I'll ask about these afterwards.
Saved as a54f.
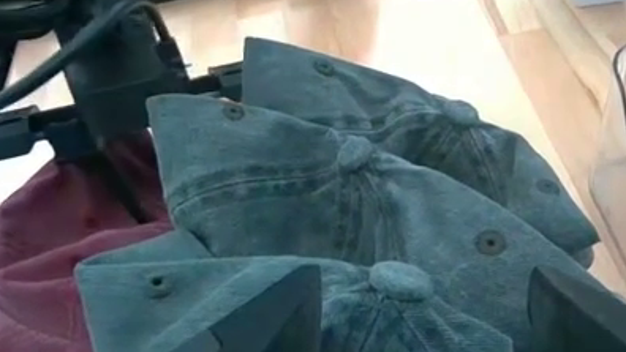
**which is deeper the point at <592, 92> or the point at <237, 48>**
point at <237, 48>

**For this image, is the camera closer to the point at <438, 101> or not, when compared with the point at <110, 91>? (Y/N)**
Y

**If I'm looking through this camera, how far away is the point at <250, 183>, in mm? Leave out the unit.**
199

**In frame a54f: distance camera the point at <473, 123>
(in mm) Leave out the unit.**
223

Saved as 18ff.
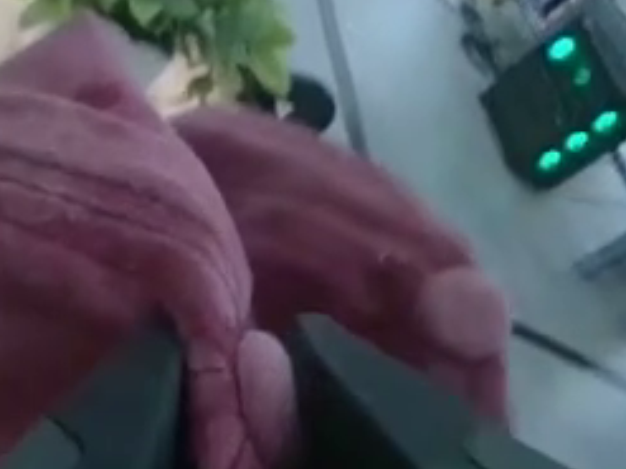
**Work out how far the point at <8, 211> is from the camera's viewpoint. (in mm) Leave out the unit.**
108

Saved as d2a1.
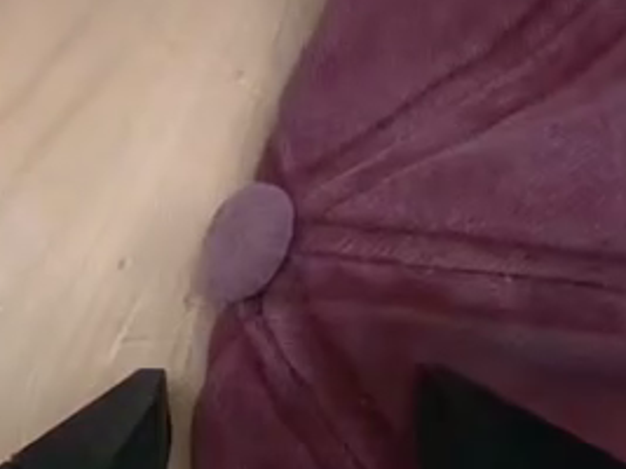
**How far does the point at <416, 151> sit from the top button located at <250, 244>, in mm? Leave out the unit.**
30

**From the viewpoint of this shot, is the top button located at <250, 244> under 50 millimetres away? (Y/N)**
N

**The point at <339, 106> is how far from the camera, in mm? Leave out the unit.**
118

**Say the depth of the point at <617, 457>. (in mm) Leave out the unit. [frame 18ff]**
2702

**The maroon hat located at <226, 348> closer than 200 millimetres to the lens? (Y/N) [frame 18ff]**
Y

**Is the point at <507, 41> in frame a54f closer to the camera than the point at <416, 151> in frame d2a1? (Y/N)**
N

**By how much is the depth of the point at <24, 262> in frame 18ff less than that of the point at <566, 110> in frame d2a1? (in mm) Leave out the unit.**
21

